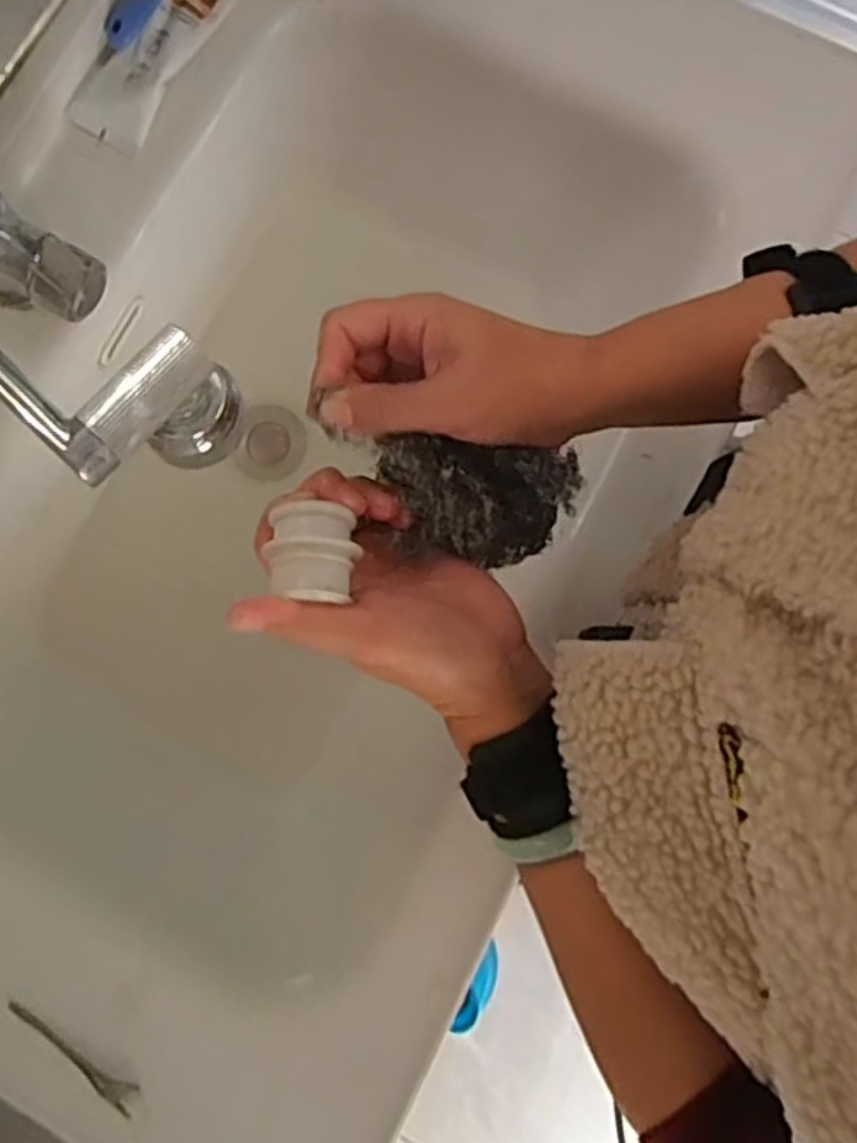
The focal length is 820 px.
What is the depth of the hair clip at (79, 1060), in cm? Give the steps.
Endpoints: (7, 1002), (135, 1105)
Actual size ~ 8.8 cm
Size in pixels = sqrt((135 - 7)**2 + (1105 - 1002)**2) = 164 px
Depth = focal length * actual size / size in pixels = 820 * 8.8 / 164 = 44.0 cm
